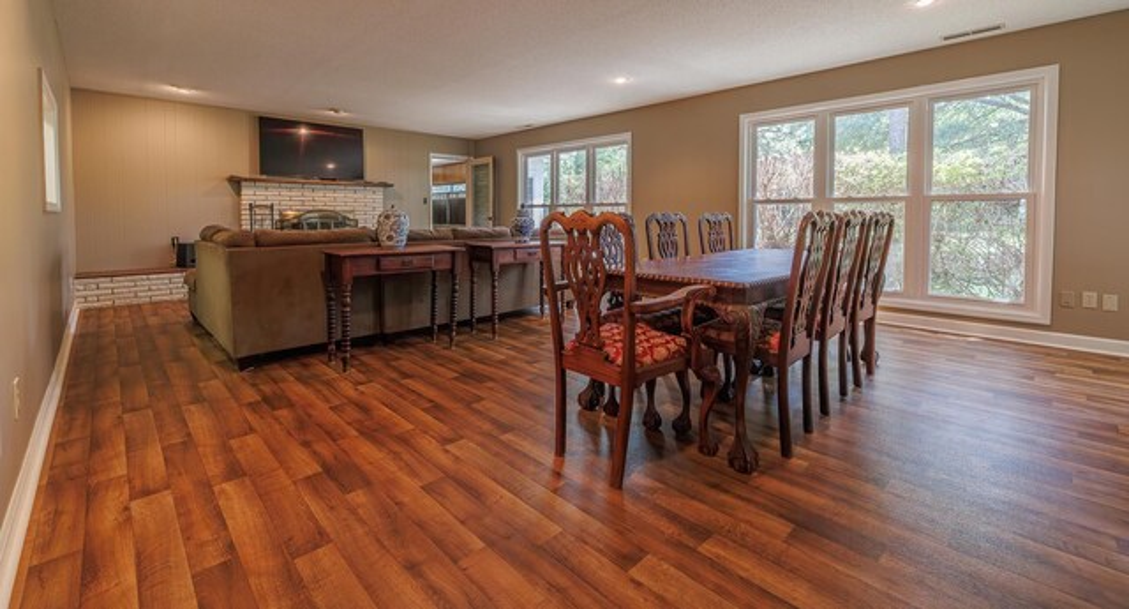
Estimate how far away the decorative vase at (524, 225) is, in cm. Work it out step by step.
Edge pixels: (522, 203), (522, 242)
Physical size ≈ 34.6 cm
Apparent size = 242 - 203 = 39 px
Focal length ≈ 560 px
Depth = focal length * physical size / apparent size = 560 * 34.6 / 39 = 496.8 cm
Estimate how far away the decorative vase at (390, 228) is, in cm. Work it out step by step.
Edge pixels: (391, 205), (391, 247)
Physical size ≈ 29.3 cm
Apparent size = 247 - 205 = 42 px
Depth = focal length * physical size / apparent size = 560 * 29.3 / 42 = 390.7 cm
